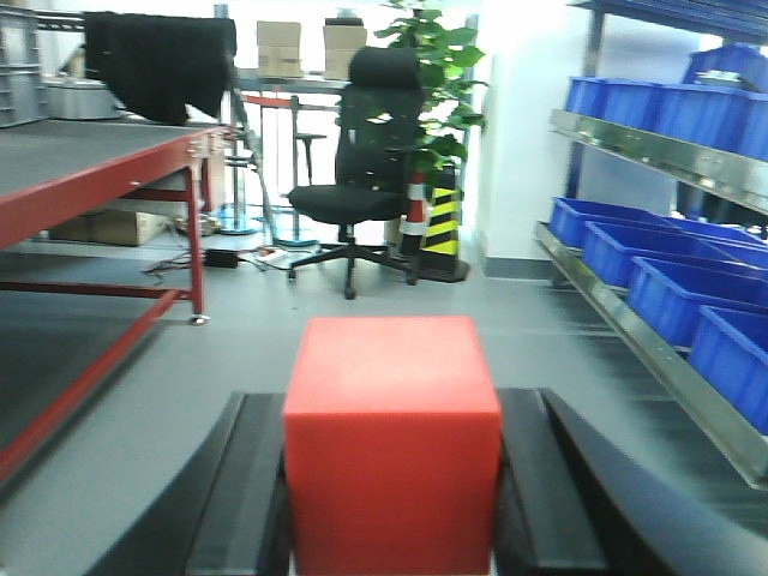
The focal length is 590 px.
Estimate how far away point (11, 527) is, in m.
1.429
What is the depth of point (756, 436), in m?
1.164
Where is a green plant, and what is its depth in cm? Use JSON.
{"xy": [447, 51], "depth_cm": 339.3}
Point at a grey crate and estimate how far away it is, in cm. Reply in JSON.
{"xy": [22, 89], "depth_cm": 248.4}
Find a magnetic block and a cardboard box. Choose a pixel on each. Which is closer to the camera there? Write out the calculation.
Magnetic block: pixel (393, 413), depth ~ 9.1 cm
Cardboard box: pixel (279, 39), depth ~ 351.0 cm
Comparison: 9.1 < 351.0
Closer: magnetic block
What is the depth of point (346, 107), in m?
3.279
